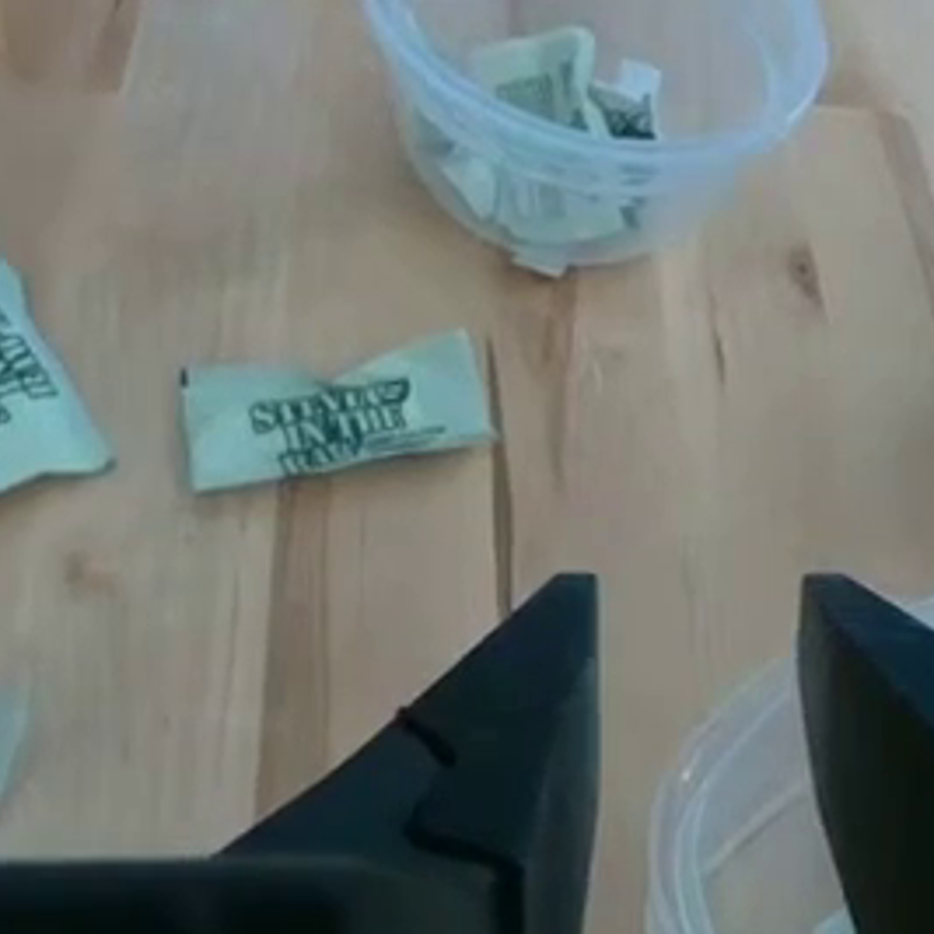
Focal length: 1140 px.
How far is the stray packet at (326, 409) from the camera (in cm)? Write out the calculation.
Real size ≈ 6.0 cm
Edge pixels: (186, 431), (480, 386)
Size in pixels = sqrt((480 - 186)^2 + (431 - 386)^2) = 297 px
Depth = focal length * real size / size in pixels = 1140 * 6.0 / 297 = 23.0 cm
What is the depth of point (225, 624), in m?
0.209
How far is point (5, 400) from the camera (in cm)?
21.3
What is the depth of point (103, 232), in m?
0.249
